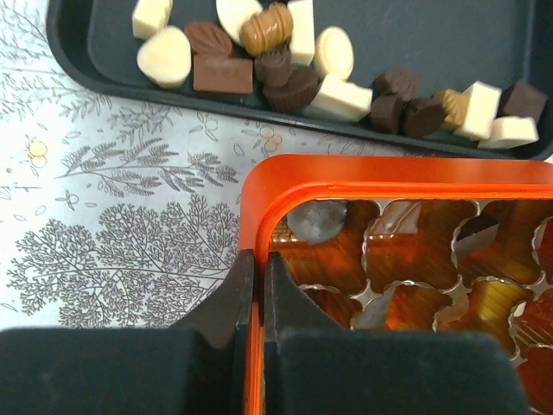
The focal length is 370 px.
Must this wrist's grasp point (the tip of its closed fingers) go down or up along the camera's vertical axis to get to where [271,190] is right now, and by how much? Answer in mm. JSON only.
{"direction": "up", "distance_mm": 26}

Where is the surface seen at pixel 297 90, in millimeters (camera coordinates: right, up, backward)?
(13, 72, -230)

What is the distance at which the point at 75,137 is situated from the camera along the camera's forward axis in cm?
22.4

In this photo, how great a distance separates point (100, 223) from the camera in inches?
8.87

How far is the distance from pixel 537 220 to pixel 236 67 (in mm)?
182

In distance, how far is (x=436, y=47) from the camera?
0.274m

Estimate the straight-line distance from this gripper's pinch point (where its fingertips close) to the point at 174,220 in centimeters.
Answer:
10.4

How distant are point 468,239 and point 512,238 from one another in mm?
21

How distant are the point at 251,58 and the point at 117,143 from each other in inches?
3.97

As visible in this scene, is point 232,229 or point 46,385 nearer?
point 46,385

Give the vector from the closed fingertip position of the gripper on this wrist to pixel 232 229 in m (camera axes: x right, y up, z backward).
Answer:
(-0.022, 0.006, -0.091)

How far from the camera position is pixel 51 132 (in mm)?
222

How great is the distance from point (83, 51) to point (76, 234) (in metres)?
0.112

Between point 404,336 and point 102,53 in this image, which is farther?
point 102,53

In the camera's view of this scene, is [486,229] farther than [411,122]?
No

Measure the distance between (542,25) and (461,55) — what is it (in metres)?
0.069

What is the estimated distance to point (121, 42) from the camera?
0.757ft

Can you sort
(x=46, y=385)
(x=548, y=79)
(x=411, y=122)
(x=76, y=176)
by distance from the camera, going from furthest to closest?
1. (x=548, y=79)
2. (x=411, y=122)
3. (x=76, y=176)
4. (x=46, y=385)

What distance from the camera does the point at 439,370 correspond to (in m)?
0.031

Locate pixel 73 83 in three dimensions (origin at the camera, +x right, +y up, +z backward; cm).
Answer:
(-12.6, 7.7, -22.5)

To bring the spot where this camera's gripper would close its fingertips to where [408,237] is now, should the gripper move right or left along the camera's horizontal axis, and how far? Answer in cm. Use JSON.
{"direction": "right", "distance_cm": 7.9}

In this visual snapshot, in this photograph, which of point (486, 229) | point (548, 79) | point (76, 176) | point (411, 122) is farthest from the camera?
point (548, 79)

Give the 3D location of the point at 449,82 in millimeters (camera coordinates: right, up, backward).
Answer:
(127, 92, -275)

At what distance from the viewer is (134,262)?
8.98 inches

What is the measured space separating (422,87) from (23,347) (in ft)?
0.947

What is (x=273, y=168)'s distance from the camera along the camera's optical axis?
167 mm

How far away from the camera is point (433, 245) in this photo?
0.662 feet
